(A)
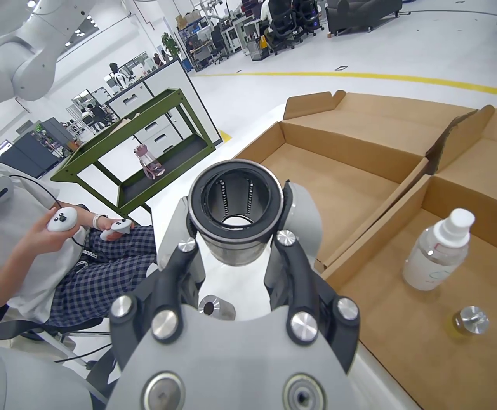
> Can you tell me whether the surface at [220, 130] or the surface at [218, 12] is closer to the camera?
The surface at [220, 130], by the look of it.
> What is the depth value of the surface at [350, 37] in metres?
2.65m.
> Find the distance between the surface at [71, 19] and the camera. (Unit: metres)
Roughly 0.35m from the viewpoint.
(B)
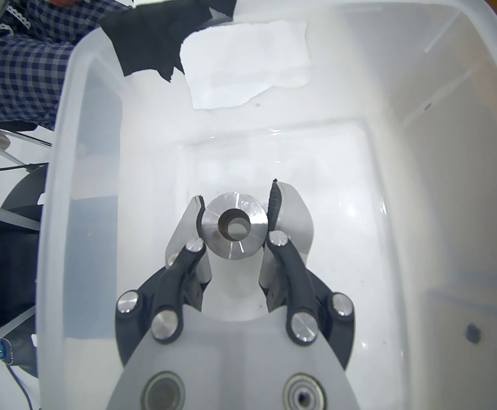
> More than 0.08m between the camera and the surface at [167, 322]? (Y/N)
N
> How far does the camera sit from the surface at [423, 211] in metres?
0.11m from the camera.
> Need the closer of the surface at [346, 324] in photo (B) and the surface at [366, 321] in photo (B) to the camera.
The nearer one is the surface at [346, 324] in photo (B).
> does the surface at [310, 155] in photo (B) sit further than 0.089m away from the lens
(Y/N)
Y
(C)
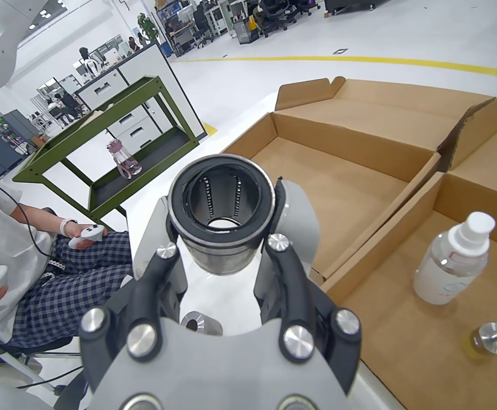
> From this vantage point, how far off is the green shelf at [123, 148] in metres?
Maybe 1.07m.
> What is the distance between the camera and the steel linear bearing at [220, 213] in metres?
Roughly 0.14m.
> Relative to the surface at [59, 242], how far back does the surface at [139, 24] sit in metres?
Just about 4.17m.
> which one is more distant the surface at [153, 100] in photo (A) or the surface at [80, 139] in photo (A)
The surface at [80, 139] in photo (A) is deeper.
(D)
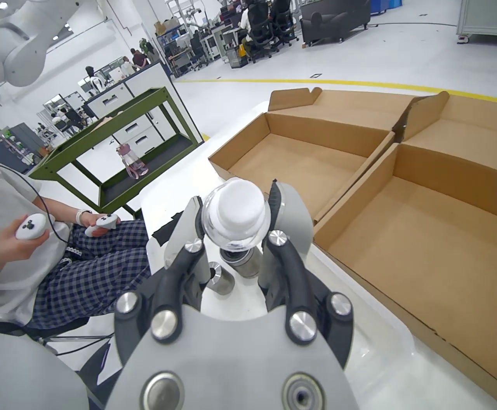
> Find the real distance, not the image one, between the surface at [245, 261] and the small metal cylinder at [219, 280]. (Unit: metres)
I get 0.05m.
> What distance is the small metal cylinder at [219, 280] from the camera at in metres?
Looks like 0.27m.
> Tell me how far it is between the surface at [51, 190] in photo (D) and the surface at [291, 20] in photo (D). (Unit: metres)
~5.64m
